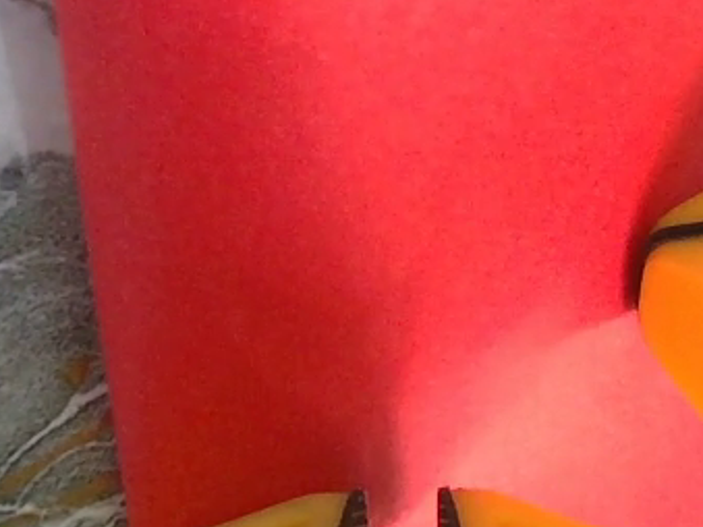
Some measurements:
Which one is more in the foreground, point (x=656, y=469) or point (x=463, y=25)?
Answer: point (x=463, y=25)
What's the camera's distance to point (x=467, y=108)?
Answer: about 82 mm
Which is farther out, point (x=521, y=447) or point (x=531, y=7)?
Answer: point (x=521, y=447)
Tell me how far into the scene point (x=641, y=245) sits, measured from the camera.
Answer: about 108 mm
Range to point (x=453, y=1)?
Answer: about 76 mm
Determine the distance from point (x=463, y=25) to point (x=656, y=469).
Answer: about 85 mm
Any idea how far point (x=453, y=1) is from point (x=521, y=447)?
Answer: about 59 mm
